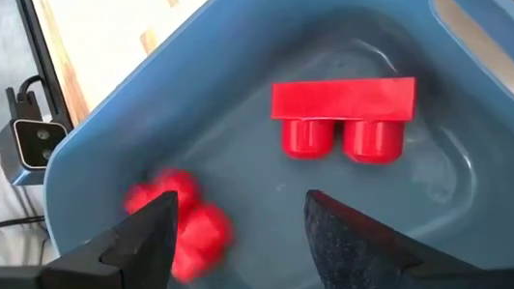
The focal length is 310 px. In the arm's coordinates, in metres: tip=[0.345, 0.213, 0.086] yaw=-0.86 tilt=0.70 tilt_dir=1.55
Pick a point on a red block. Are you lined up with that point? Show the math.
Red block: at (370, 102)
Spot straight below the gripper: (307, 194)
Offset right in the picture ≈ 0.037 m
Offset up in the picture ≈ 0.042 m
Picture right, in the arm's axes = (cos(yaw), sin(yaw)) = (cos(-0.86), sin(-0.86)) = (0.652, -0.758)
Picture up, in the arm's axes = (-sin(yaw), cos(yaw)) = (0.758, 0.652)
Move = offset right · picture right + offset up · picture up = 0.037 · (0.652, -0.758) + 0.042 · (0.758, 0.652) = (0.056, -0.001) m
Target = tip + move = (0.345, 0.213) + (0.056, -0.001) = (0.401, 0.212) m
Length of the move = √(0.056² + (-0.001)²) = 0.056 m
Lined up (within 0.02 m)? 0.056 ≥ 0.02, so no
